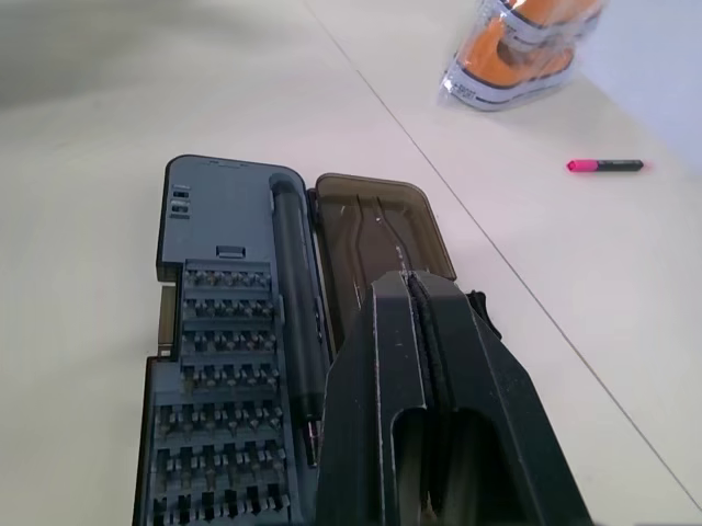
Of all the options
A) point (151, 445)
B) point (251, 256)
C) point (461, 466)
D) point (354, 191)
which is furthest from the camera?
point (354, 191)

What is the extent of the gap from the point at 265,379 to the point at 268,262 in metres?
0.063

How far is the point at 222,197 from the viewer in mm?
239

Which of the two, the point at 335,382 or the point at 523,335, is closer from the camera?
the point at 335,382

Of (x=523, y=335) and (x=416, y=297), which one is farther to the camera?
(x=523, y=335)

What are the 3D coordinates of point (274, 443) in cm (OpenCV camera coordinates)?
(-2.9, 7.2, 17.2)

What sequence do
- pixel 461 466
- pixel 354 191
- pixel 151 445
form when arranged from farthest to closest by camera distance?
pixel 354 191 → pixel 151 445 → pixel 461 466

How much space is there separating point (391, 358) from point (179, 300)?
6.19 inches

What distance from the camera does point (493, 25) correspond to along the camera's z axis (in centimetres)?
39.7

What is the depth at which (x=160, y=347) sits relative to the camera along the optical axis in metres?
0.186

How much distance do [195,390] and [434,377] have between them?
13.8 centimetres

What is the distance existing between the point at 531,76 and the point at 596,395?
349 mm

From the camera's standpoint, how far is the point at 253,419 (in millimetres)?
175

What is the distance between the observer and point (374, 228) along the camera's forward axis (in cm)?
28.1

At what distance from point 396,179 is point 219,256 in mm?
175

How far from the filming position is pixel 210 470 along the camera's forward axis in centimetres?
15.8

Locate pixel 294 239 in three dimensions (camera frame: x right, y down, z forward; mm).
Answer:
(-28, -13, 231)

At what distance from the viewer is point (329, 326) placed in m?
0.218

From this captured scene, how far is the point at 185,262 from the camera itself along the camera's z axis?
209mm

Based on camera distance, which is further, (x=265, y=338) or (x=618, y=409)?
(x=618, y=409)

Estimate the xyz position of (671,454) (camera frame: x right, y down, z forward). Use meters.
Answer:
(0.196, 0.115, 0.258)

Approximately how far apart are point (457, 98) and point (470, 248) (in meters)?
0.200

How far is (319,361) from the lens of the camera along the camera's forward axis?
193 mm
